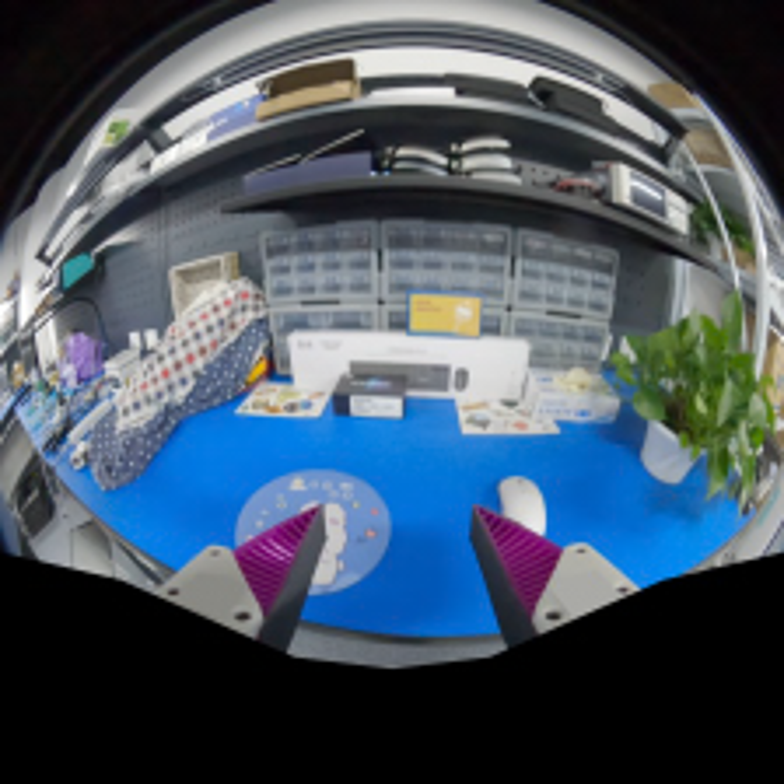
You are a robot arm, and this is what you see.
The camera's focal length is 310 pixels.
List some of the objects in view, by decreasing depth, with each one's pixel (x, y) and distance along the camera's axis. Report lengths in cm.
- beige basket: [190, 281]; 82.1 cm
- sticker sheet: [267, 400]; 67.8 cm
- cardboard box: [432, 365]; 64.5 cm
- clear plastic drawer cabinet: [337, 260]; 63.1 cm
- clear plastic drawer cabinet: [414, 253]; 60.2 cm
- sticker sheet: [509, 418]; 59.9 cm
- small black box: [355, 393]; 59.7 cm
- yellow card: [428, 313]; 59.5 cm
- cardboard box: [544, 393]; 56.3 cm
- checkered fabric bag: [169, 372]; 55.2 cm
- round mouse pad: [358, 526]; 37.1 cm
- white computer mouse: [519, 498]; 36.2 cm

